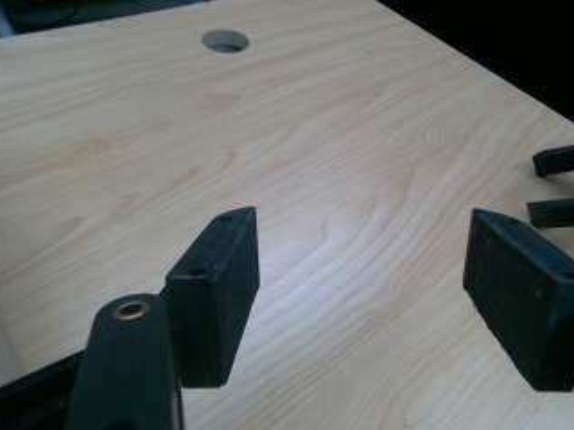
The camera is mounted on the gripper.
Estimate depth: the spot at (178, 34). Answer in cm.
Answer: Roughly 42.0 cm
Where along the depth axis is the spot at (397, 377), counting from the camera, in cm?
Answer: Roughly 21.9 cm
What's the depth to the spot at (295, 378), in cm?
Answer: Roughly 21.4 cm
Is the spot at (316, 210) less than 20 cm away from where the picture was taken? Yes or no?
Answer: No
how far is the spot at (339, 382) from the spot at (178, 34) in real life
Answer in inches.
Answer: Roughly 14.8 in
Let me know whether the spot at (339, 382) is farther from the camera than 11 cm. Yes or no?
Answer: Yes
